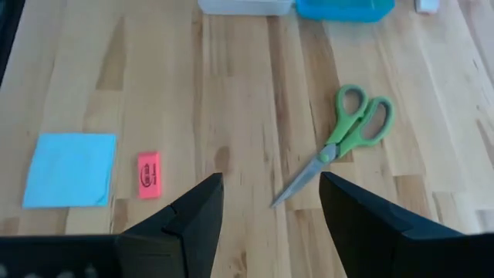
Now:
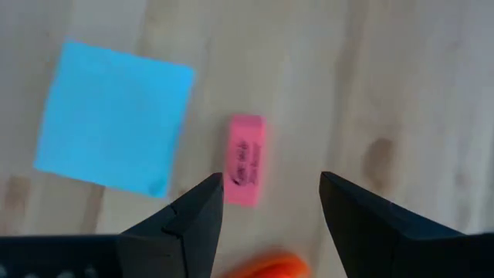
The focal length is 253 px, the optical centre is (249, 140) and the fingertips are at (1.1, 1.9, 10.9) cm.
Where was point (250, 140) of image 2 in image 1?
[150, 163]
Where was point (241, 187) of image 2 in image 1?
[148, 187]
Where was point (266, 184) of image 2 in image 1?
[163, 183]
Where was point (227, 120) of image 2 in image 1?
[135, 156]
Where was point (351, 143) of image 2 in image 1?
[206, 152]
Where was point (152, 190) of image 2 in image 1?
[98, 201]
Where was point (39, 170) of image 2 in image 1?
[26, 208]
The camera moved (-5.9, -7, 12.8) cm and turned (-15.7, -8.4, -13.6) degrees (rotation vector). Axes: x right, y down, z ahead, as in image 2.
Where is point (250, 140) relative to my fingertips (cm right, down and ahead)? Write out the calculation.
In image 1: (150, 163)
Lens distortion: small
With the camera's turn undone = (150, 163) rotated by (15.7, 8.4, 13.6) degrees = (194, 75)
Disparity in y = 75 - 140 = -65 px
Pixels from centre = 75 - 140 = -65 px
Depth = (focal length * move down - pixels from centre * move ahead) / disparity = (253 * (-7) - (-65) * 12.8) / (-65) = (-1771 - (-832)) / (-65) = -939 / (-65) = 14.4 cm
Right of the camera = (x - centre x) * depth / focal length = (250 - 249) * 14.4 / 253 = 0.1 cm
Down from the camera = (y - centre y) * depth / focal length = (140 - 140) * 14.4 / 253 = 0.0 cm
From the fingertips = (right, down, depth) - fingertips = (0.1, 0.0, 14.4) - (1.1, 1.9, 10.9) = (-1.0, -1.9, 3.5) cm
If I closed now, would that point be between the fingertips? no
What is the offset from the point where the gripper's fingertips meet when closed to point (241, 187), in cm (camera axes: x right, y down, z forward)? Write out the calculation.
In image 1: (148, 187)
Lens distortion: small
With the camera's turn undone = (148, 187) rotated by (15.7, 8.4, 13.6) degrees = (189, 97)
Disparity in y = 97 - 187 = -90 px
Pixels from centre = 97 - 140 = -43 px
Depth = (focal length * move down - pixels from centre * move ahead) / disparity = (253 * (-7) - (-43) * 12.8) / (-90) = (-1771 - (-550.4)) / (-90) = -1220.6 / (-90) = 13.6 cm
Right of the camera = (x - centre x) * depth / focal length = (241 - 249) * 13.6 / 253 = -0.4 cm
Down from the camera = (y - centre y) * depth / focal length = (187 - 140) * 13.6 / 253 = 2.5 cm
From the fingertips = (right, down, depth) - fingertips = (-0.4, 2.5, 13.6) - (1.1, 1.9, 10.9) = (-1.5, 0.6, 2.7) cm
If I closed now, would that point be between the fingertips? no
